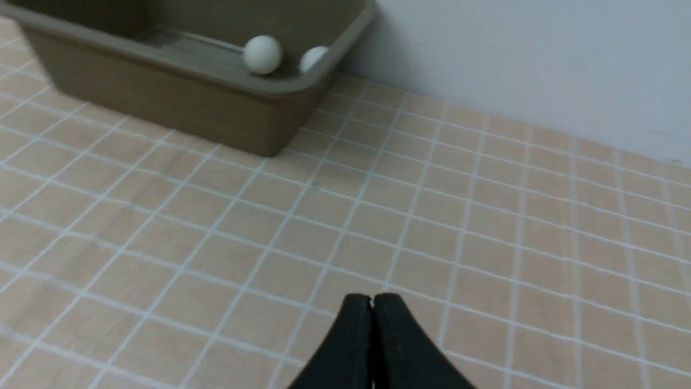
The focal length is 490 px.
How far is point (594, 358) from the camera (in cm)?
34.4
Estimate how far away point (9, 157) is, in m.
0.410
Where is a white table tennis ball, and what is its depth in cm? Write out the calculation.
Location: (262, 54)
Endpoints: (242, 54), (282, 54)
Apparent span = 282 − 242 = 40 px
Actual span ≈ 4.3 cm
Depth = focal length × actual span / apparent span = 490 × 4.3 / 40 = 52.7 cm
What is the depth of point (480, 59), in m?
0.528
